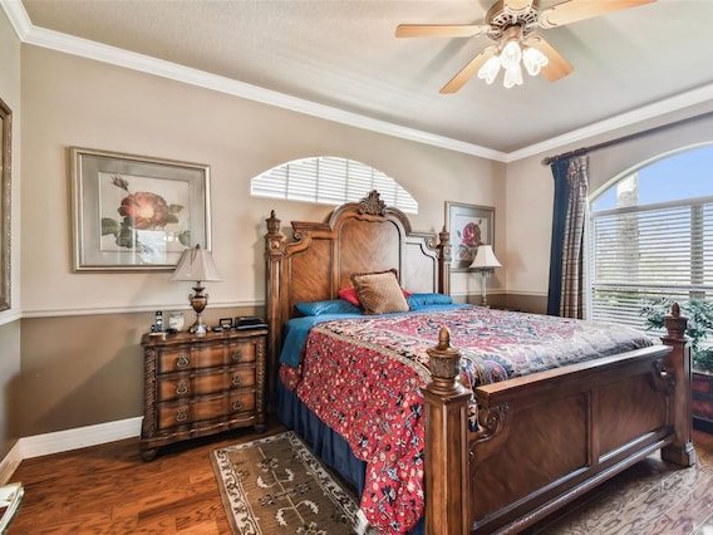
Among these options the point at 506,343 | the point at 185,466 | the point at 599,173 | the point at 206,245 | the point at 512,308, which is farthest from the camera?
the point at 512,308

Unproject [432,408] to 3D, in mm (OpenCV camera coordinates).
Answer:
(282, 519, 1316)

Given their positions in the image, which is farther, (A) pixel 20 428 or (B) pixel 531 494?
(A) pixel 20 428

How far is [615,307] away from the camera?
3.77 metres

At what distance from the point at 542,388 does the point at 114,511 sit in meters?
2.19

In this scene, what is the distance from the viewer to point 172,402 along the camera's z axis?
2449 millimetres

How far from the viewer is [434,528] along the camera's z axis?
1310 mm

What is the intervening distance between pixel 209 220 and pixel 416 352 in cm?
209

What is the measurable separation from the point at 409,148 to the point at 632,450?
3.29m

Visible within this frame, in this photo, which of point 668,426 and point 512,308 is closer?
point 668,426

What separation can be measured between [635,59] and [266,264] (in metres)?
3.29

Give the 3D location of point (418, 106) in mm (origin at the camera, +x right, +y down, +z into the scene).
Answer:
(603, -1548, 3441)

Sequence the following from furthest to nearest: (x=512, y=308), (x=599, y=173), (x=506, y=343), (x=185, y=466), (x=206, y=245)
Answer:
(x=512, y=308) → (x=599, y=173) → (x=206, y=245) → (x=185, y=466) → (x=506, y=343)

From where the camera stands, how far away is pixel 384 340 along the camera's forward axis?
6.39ft

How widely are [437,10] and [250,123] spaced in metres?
1.76

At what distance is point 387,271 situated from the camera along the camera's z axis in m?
3.62

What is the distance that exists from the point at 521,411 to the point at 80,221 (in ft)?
9.77

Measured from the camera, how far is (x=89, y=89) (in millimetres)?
2627

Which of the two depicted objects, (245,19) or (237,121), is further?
(237,121)

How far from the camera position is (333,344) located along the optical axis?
2.24m

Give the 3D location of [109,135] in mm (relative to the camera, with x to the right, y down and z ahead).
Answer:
(-1785, -962, 2680)

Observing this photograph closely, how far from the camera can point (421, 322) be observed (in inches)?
102

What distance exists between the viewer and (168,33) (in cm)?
246
